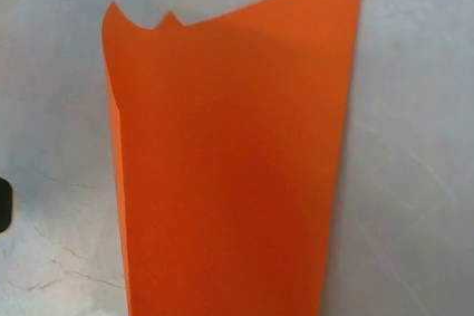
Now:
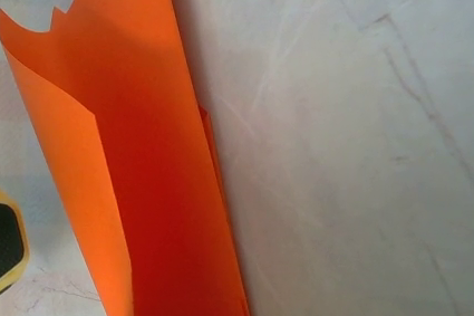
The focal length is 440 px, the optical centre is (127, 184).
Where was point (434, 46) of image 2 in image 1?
out of view
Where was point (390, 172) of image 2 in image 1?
out of view
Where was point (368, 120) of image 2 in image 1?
out of view
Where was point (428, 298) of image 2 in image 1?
out of view
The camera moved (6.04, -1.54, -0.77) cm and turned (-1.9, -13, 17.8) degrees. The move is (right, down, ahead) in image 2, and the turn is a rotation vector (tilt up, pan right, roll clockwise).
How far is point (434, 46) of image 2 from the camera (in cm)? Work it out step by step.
Same point in image 1: out of view, so can't triangulate
Depth ≈ 5.5 cm
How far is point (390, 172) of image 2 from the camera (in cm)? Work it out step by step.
Same point in image 1: out of view, so can't triangulate
Depth ≈ 6.0 cm
